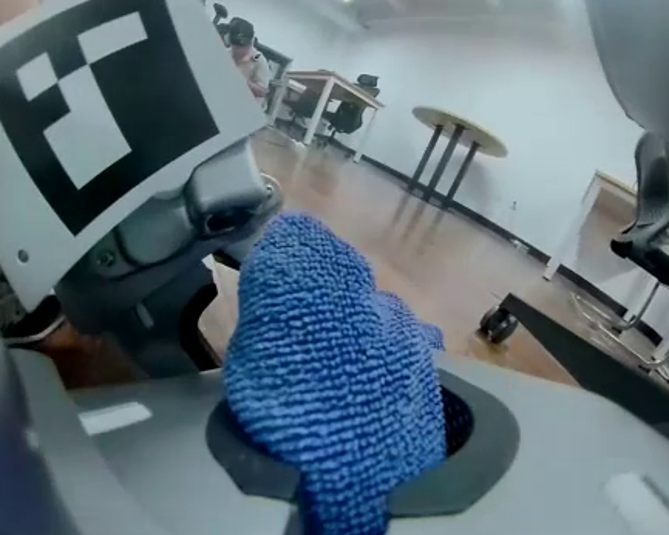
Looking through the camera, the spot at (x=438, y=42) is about 209.9 cm away.
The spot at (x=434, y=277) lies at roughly 53.8 cm from the camera.
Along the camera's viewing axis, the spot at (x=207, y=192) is 6.5 cm out.
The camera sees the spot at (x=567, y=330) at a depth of 20.7 cm.
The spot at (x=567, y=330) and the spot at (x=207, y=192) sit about 37.1 cm from each other.
